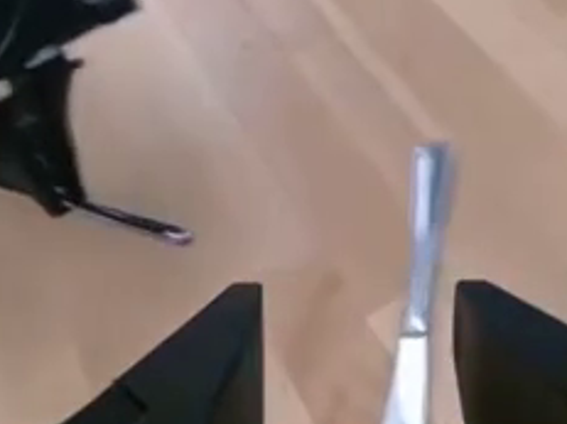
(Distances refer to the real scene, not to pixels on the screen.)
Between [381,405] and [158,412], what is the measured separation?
0.31 m

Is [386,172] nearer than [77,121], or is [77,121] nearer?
[386,172]

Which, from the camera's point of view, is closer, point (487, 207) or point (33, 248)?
point (487, 207)

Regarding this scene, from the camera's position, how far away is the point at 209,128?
1.608ft

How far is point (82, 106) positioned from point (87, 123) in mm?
18

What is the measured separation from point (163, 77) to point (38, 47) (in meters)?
0.15

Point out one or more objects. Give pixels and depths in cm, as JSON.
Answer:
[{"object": "knife", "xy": [411, 344], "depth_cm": 37.9}]

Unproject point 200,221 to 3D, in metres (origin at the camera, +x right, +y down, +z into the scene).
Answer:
(-0.047, 0.005, 0.455)

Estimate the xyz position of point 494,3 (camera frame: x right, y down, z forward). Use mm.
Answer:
(126, -125, 475)

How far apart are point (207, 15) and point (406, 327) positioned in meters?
0.27

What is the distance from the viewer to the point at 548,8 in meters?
0.46

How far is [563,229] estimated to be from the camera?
0.39 meters

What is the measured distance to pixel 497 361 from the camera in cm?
9.0

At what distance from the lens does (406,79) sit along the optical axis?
46.4 cm

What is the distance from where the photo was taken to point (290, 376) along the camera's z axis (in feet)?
1.28

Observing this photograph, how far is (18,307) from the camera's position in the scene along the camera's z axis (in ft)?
1.51

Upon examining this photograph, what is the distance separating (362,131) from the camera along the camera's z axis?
1.490 ft

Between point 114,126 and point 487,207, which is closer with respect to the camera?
point 487,207
